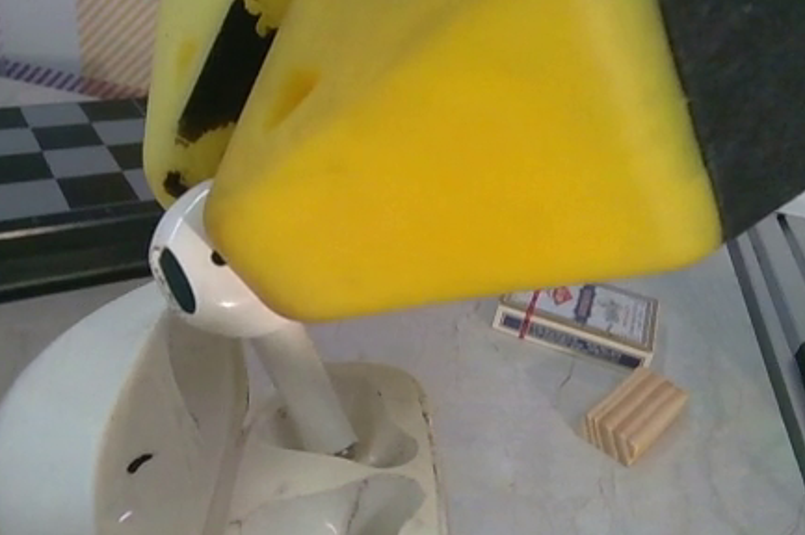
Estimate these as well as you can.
(1) With the camera as the reference point, is the white earbud at (211, 290) closer or farther than the wooden block at (633, 415)?
Solution: closer
(2) Does the wooden block at (633, 415) have a width below 1.3 centimetres?
Solution: no
(3) The camera is staying still. Which way should the wooden block at (633, 415) move so it's centred from side to side in the photo?
Solution: left
(4) To place the wooden block at (633, 415) at the white earbud at (211, 290), which direction across the image would it travel, left or right?
Solution: left
(5) In the image, to move the wooden block at (633, 415) to the white earbud at (211, 290), is the direction down or up?
Solution: up
